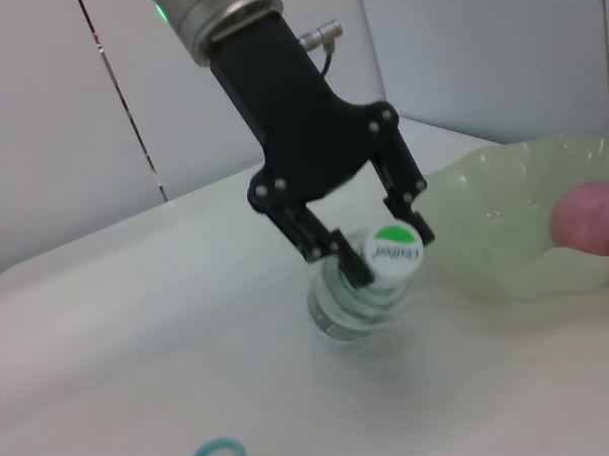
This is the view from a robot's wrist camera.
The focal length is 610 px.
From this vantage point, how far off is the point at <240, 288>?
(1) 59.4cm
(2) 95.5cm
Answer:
(1) 59.4cm
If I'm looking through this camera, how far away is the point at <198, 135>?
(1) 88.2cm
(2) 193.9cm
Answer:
(1) 88.2cm
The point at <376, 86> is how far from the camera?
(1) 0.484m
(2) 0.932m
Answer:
(2) 0.932m
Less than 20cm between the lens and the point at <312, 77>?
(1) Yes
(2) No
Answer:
(2) No
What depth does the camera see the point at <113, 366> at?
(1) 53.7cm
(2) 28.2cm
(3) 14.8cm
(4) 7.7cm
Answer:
(1) 53.7cm
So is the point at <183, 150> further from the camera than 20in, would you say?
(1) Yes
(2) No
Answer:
(1) Yes
